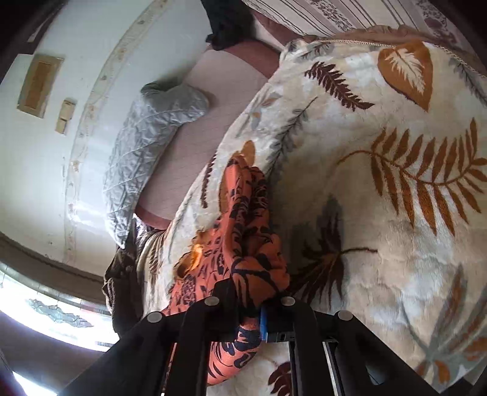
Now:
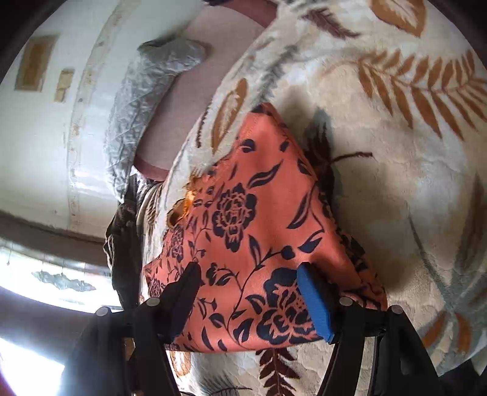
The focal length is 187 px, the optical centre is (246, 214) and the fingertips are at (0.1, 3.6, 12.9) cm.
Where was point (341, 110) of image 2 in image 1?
[353, 204]
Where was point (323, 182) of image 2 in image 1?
[334, 270]
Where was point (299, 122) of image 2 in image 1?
[313, 209]
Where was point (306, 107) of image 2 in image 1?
[319, 195]
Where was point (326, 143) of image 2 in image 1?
[337, 234]
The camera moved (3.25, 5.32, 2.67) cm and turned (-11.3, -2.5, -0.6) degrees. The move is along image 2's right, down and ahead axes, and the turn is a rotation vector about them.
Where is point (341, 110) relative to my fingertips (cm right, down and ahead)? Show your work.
Same point in image 1: (353, 204)
Lens distortion: too large to triangulate
Estimated depth: about 13.6 cm
Right of the camera: about 8.8 cm
Down from the camera: about -9.5 cm
From the fingertips = (right, down, depth) - fingertips = (8.8, -9.5, 13.6) - (0.1, 3.6, 12.9) = (8.7, -13.1, 0.7) cm
Is that point where the fingertips would close? no
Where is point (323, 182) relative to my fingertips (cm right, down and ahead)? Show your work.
Same point in image 1: (334, 270)
Lens distortion: too large to triangulate
Estimated depth: about 15.2 cm
Right of the camera: about 6.7 cm
Down from the camera: about -2.7 cm
From the fingertips = (right, down, depth) - fingertips = (6.7, -2.7, 15.2) - (0.1, 3.6, 12.9) = (6.6, -6.3, 2.3) cm
Is that point where the fingertips would close? no
